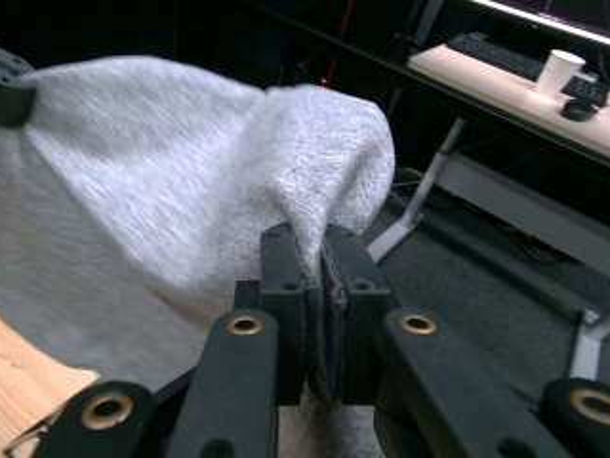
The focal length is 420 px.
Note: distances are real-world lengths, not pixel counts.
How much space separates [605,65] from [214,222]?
1.518 m

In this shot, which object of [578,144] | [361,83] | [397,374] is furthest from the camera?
[361,83]

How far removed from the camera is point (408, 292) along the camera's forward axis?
4.896 feet

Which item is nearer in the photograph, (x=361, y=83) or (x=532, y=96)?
(x=532, y=96)

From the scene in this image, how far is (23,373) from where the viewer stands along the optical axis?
0.359 metres

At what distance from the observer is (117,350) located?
194 millimetres

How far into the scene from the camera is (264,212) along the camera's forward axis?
0.135m

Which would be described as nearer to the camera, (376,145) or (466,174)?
(376,145)

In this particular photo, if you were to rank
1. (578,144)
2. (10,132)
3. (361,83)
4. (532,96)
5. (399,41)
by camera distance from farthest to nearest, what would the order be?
1. (361,83)
2. (399,41)
3. (532,96)
4. (578,144)
5. (10,132)

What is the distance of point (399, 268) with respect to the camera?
1.575 metres

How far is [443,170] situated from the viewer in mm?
1544

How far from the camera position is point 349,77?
1.849 meters

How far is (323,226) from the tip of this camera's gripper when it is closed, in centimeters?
0.9

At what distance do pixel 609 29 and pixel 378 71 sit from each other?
2.376 ft

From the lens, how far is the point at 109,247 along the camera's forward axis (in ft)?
0.563

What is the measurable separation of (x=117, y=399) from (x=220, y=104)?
0.513 ft

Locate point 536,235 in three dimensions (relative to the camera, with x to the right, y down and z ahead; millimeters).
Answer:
(796, 23, 1492)

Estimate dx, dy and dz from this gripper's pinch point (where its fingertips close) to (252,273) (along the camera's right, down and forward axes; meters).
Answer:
(-0.017, 0.008, 0.024)

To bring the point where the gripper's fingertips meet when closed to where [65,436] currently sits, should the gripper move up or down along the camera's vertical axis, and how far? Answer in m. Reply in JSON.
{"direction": "down", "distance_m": 0.020}

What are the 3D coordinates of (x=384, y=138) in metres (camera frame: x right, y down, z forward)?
(0.031, -0.035, 0.165)

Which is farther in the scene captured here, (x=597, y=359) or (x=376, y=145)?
(x=597, y=359)

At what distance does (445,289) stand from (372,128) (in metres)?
1.498

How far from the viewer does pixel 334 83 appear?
189.5cm

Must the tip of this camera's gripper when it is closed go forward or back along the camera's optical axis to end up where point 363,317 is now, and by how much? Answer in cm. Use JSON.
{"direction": "back", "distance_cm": 3.0}

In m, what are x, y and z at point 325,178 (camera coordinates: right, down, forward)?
(0.006, -0.016, 0.129)

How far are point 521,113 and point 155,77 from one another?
0.958m

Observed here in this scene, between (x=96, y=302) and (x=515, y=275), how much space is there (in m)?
1.801
